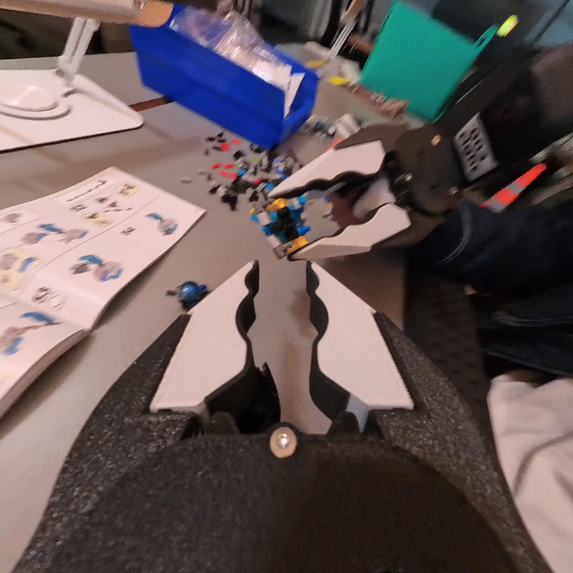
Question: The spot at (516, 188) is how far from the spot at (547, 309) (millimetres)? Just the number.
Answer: 1758

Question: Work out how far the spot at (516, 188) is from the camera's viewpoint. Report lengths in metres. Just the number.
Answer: 1.471

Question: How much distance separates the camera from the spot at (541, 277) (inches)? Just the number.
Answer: 12.1

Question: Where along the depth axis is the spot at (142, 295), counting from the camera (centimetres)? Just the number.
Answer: 21.9

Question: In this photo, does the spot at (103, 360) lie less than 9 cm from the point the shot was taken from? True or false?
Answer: false

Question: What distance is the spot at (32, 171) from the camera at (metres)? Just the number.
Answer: 0.258

